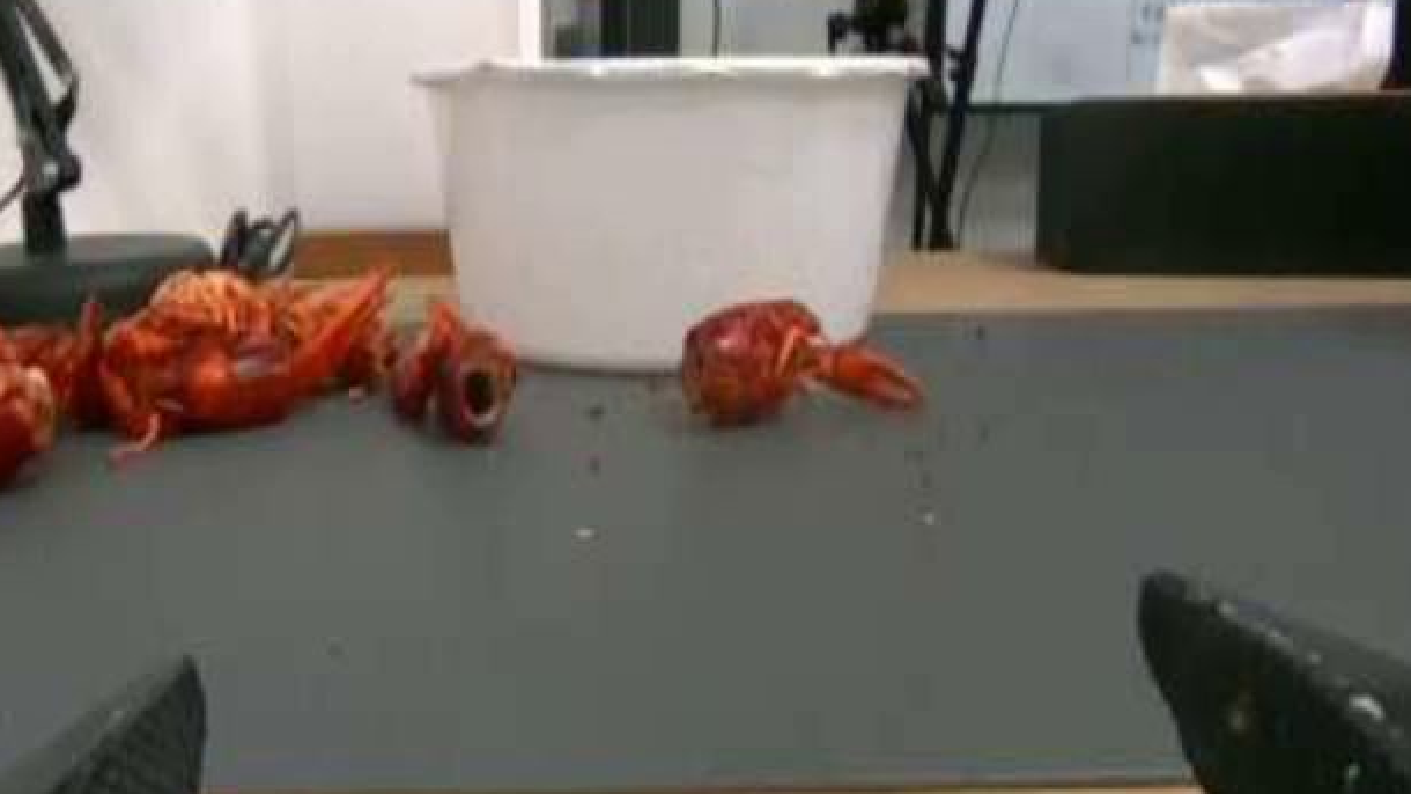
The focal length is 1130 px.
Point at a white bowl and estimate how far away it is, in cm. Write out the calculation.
Position in the image: (628, 193)
Edges: (449, 217), (886, 211)
Apparent span = sqrt((886 - 449)^2 + (217 - 211)^2) = 437 px
Physical span ≈ 18.0 cm
Distance from the camera = focal length * physical span / apparent span = 1130 * 18.0 / 437 = 46.5 cm
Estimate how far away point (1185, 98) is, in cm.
64.1
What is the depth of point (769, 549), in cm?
28.5
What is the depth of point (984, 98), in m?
2.447
